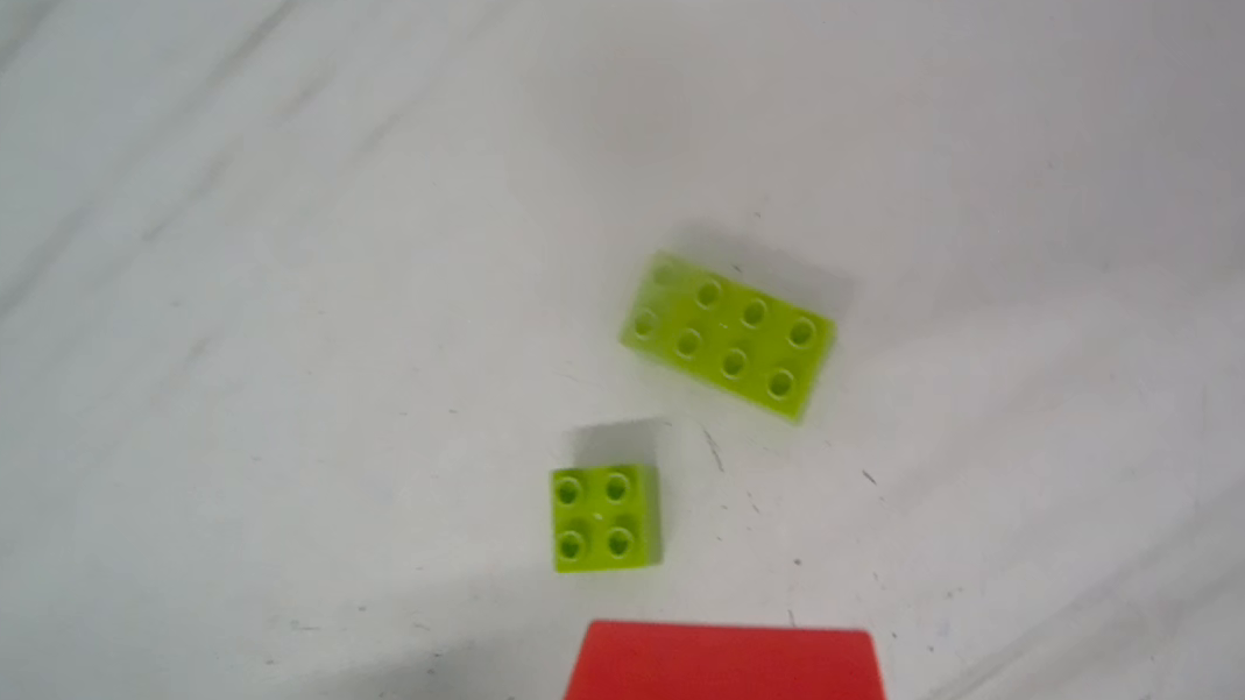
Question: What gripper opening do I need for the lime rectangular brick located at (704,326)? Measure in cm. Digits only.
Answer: 3.1

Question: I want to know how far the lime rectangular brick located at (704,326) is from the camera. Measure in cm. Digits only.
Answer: 25.3

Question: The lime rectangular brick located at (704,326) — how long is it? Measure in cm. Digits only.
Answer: 6.4

